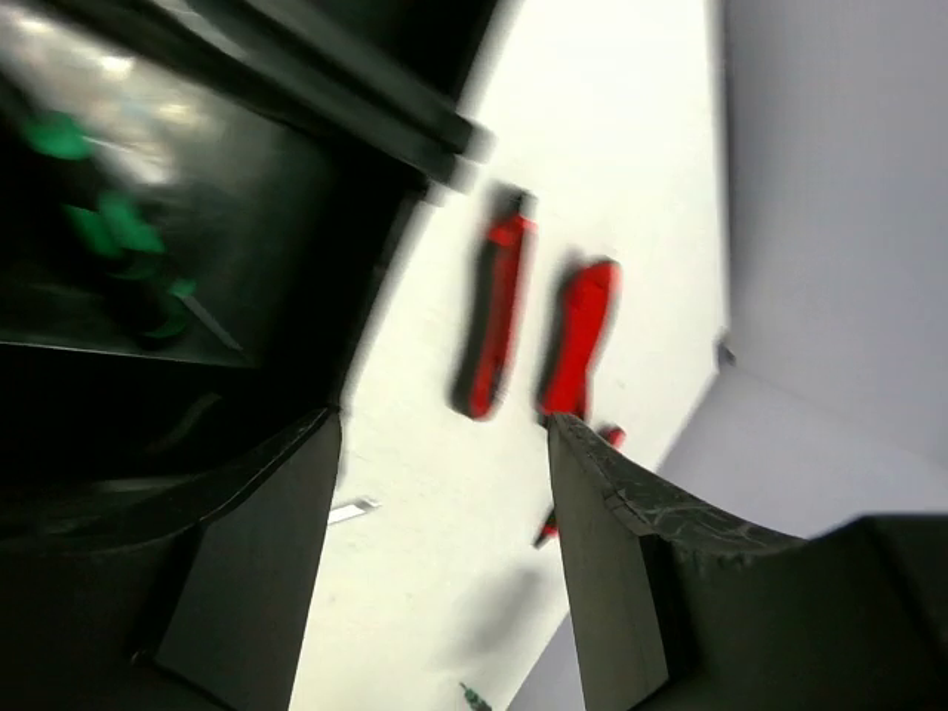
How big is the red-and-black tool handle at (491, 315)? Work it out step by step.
Physical size ≈ 14.7 cm
Opposite edges: (473, 418), (515, 191)
Apparent size = √((515 - 473)² + (418 - 191)²) = 231 px
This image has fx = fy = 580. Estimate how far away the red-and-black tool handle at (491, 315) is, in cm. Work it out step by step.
Depth = focal length · physical size / apparent size = 580 · 14.7 / 231 = 36.9 cm
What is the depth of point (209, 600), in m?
0.08
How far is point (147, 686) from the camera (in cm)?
6.7
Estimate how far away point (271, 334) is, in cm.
25.0
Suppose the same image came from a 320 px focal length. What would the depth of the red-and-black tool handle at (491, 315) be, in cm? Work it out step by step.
Depth = focal length · physical size / apparent size = 320 · 14.7 / 231 = 20.4 cm
